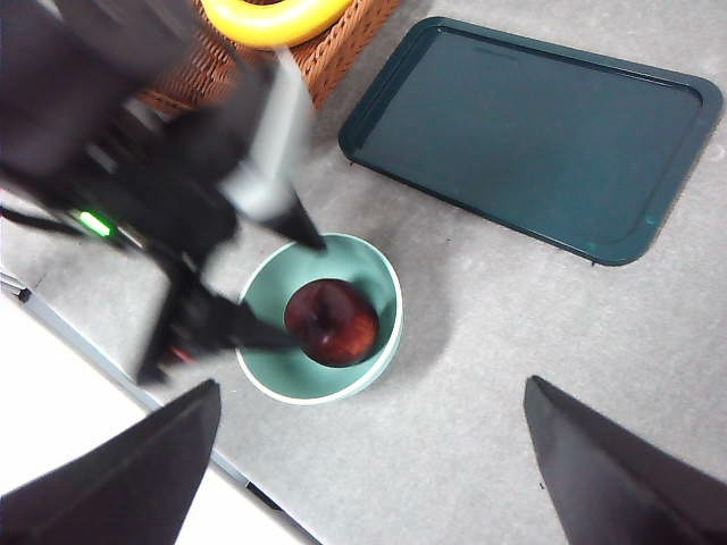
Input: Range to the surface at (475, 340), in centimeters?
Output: 35.8cm or so.
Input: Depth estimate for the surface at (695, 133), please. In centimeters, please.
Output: Around 36.3cm.
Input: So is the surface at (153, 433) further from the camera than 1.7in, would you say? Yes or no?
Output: yes
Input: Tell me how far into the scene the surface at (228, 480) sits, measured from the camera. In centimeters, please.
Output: Its depth is about 37.0cm.
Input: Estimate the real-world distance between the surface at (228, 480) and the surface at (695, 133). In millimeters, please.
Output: Around 414mm, point to point.
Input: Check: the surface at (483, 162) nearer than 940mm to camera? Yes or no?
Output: yes
